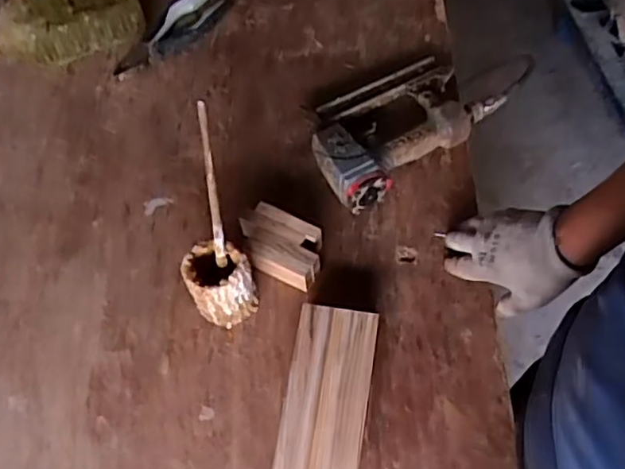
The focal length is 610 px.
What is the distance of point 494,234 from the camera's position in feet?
2.056

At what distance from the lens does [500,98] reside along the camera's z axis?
31.61 inches

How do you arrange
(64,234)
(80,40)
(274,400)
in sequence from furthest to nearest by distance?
(80,40)
(64,234)
(274,400)

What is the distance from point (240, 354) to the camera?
689 millimetres

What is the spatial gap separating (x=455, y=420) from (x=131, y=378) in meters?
0.357

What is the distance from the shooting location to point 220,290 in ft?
2.086

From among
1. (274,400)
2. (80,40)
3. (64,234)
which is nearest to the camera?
(274,400)

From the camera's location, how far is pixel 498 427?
2.082ft

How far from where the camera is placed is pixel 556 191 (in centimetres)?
152.0

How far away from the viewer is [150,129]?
0.834 metres

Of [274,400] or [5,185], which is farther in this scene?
[5,185]

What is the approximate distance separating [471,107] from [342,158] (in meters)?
0.192

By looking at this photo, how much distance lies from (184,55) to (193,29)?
43 millimetres

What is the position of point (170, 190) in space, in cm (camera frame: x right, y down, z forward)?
(-17.5, -5.3, 79.2)

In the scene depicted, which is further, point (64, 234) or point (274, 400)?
point (64, 234)

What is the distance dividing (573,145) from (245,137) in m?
1.236

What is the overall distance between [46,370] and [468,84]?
0.924 m

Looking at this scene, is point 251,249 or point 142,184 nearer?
point 251,249

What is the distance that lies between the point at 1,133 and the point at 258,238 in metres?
0.379

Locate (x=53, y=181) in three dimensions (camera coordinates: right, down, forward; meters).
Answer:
(-0.318, -0.062, 0.799)

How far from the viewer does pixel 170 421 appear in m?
0.653

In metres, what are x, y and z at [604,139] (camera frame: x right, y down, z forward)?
(0.841, -0.271, 1.730)

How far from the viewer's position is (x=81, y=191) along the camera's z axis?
79.3cm
